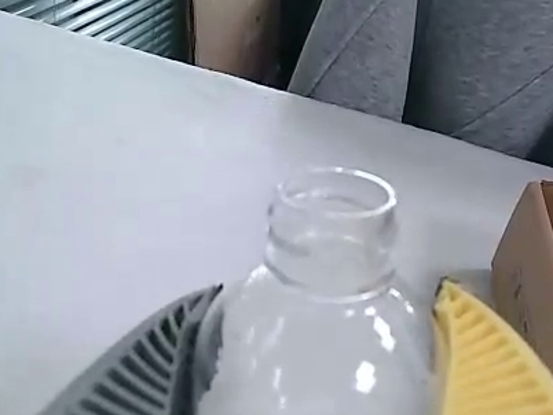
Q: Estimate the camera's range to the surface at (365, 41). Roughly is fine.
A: ~15 inches
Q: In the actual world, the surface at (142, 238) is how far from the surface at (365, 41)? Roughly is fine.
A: ~8 inches
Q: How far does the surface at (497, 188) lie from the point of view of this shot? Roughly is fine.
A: ~14 inches
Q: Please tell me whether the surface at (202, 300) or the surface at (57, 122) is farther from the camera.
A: the surface at (57, 122)
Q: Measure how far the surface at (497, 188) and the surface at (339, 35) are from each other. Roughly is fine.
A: ~5 inches
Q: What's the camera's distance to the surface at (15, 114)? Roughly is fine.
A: ~13 inches
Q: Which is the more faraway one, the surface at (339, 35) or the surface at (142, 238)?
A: the surface at (339, 35)
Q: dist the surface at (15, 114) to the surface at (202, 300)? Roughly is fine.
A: ~11 inches
